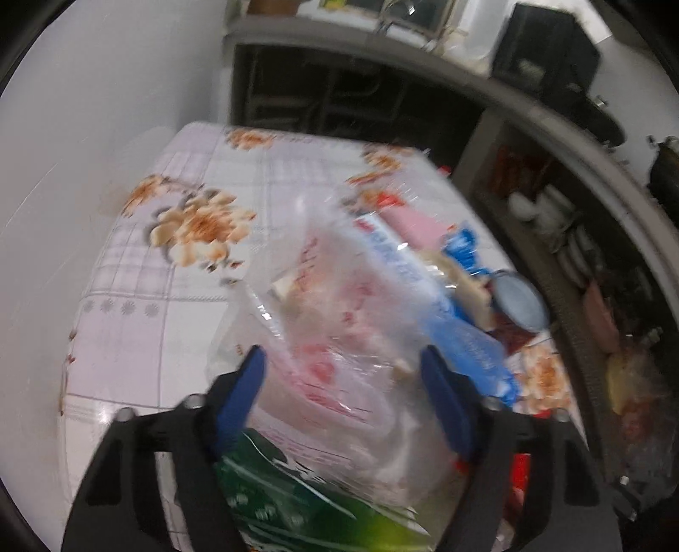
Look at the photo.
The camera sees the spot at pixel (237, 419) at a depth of 77 mm.
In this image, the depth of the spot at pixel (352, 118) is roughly 1156 mm.
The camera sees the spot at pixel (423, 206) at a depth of 396 mm.
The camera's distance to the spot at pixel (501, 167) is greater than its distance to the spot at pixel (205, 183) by 479 mm.
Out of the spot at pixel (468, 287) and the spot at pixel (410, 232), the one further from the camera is the spot at pixel (410, 232).
